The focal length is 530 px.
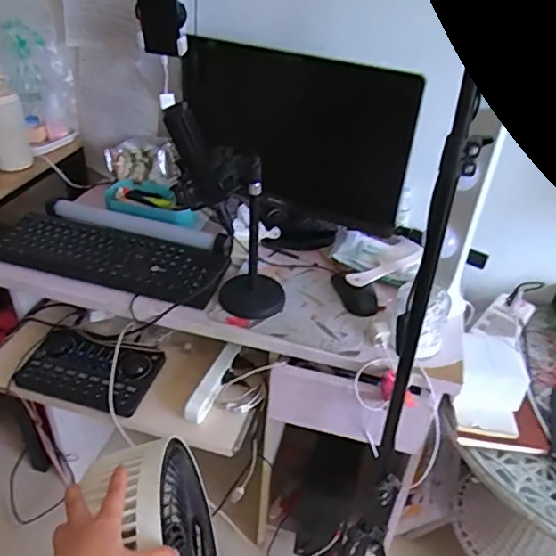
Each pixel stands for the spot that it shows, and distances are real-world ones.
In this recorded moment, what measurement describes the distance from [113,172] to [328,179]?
0.49 m

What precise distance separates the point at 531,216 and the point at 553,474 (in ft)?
1.53

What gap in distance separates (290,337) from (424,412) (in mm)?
238

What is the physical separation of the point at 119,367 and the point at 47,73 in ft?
2.35

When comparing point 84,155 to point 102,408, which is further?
point 84,155

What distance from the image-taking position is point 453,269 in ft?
2.85

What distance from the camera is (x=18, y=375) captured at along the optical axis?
91.8cm

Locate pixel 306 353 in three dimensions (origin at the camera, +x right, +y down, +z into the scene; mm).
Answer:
(45, 121, 849)

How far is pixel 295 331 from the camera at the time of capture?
87.0 centimetres

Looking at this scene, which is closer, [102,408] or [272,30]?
[102,408]

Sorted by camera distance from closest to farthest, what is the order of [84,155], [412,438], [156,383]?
[412,438] < [156,383] < [84,155]

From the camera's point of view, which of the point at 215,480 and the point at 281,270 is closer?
the point at 281,270

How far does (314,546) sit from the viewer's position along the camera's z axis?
3.576ft

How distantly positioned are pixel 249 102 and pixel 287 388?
568mm

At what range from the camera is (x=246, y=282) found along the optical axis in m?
0.94

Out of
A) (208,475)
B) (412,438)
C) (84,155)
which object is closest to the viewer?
(412,438)

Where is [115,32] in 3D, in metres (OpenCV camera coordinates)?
(-0.329, -0.497, 1.073)

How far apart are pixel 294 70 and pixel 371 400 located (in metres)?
0.62

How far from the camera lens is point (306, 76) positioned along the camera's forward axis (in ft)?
3.31

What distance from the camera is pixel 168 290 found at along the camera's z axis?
92.5cm

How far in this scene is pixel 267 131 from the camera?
106.9 cm

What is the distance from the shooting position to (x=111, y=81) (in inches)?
45.56

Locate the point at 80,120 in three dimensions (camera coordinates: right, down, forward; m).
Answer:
(-0.468, -0.373, 1.258)
